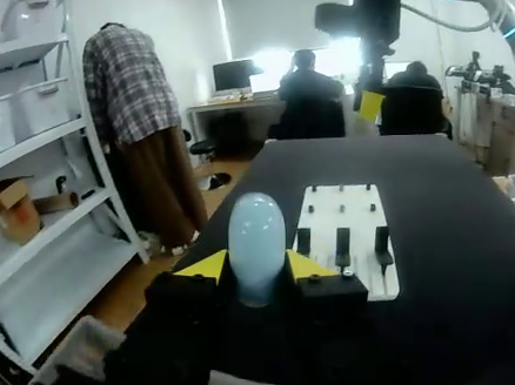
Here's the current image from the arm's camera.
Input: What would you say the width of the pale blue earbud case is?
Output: 1 in
